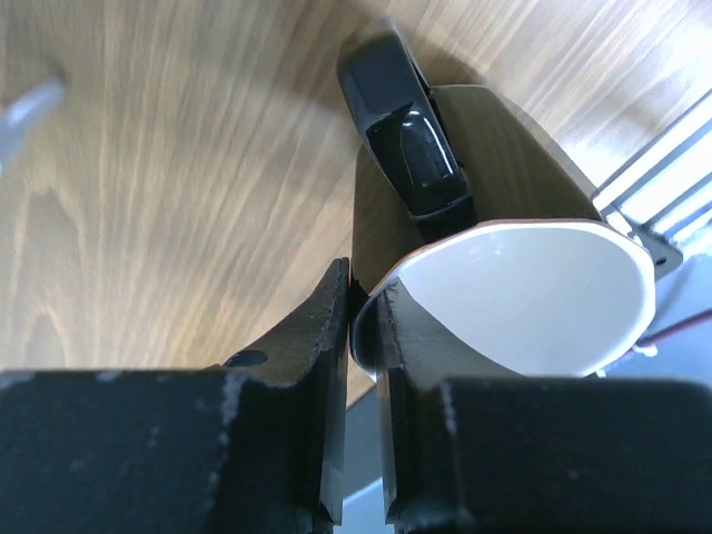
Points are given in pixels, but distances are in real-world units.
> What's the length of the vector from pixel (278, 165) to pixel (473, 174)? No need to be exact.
114 mm
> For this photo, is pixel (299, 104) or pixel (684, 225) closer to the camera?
Pixel (299, 104)
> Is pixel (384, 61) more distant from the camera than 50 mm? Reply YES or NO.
YES
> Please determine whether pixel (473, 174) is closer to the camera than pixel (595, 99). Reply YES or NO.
YES
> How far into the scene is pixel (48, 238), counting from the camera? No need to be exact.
223 mm
